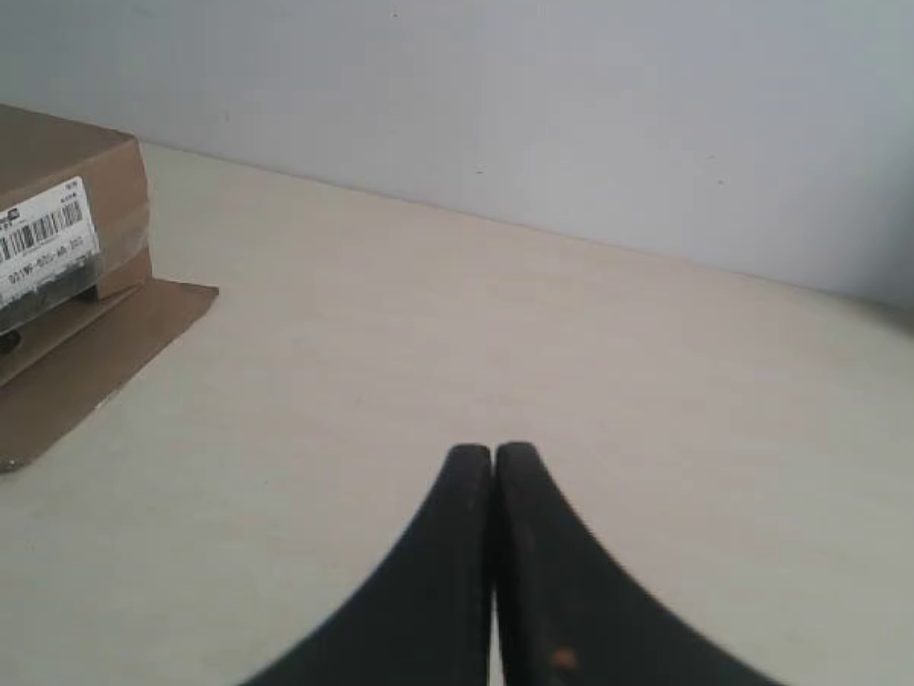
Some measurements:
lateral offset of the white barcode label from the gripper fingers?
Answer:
Left 9.2 in
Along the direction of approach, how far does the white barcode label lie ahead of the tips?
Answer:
11.7 in
